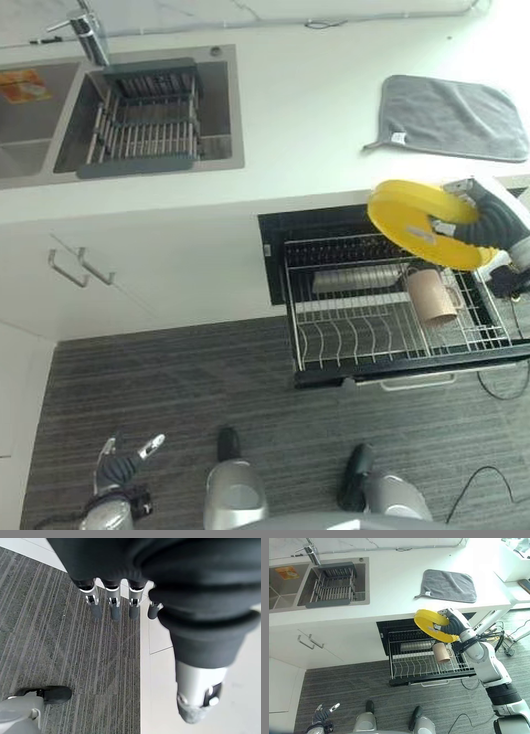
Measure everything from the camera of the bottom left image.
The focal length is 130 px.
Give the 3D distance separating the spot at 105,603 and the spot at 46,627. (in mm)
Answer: Approximately 349 millimetres.
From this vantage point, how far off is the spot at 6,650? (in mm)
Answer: Approximately 481 millimetres.
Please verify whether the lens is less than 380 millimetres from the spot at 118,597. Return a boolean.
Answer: True
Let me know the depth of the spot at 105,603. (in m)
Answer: Approximately 0.785 metres.
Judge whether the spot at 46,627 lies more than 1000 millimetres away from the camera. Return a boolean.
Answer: False
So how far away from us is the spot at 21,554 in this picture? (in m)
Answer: Approximately 0.618 metres.
